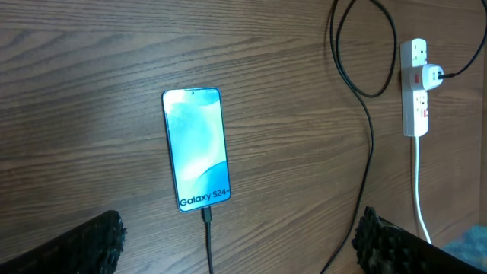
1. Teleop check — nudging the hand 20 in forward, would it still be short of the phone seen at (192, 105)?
No.
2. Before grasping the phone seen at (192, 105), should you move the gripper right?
No.
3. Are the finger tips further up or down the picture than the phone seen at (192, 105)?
Down.
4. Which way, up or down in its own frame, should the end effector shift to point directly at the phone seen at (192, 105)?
Down.
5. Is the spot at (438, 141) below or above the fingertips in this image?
Above.
